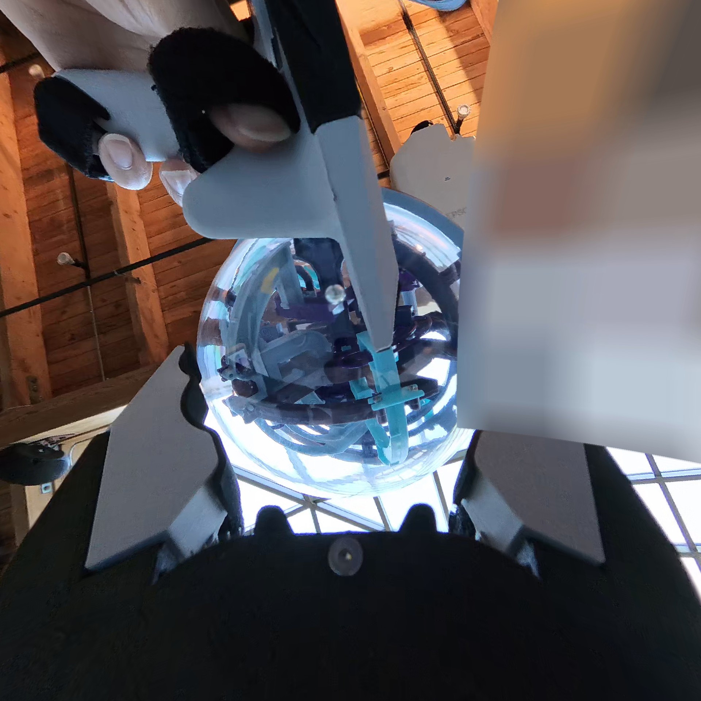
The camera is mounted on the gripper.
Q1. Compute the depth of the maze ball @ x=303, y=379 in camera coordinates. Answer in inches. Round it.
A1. 4in

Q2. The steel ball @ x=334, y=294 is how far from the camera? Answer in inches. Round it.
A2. 4in

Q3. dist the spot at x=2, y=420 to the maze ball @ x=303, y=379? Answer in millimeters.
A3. 3271mm

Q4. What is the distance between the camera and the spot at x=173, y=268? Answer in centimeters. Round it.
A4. 273cm

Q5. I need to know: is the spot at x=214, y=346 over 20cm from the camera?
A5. no

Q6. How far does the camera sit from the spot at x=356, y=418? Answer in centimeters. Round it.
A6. 11cm

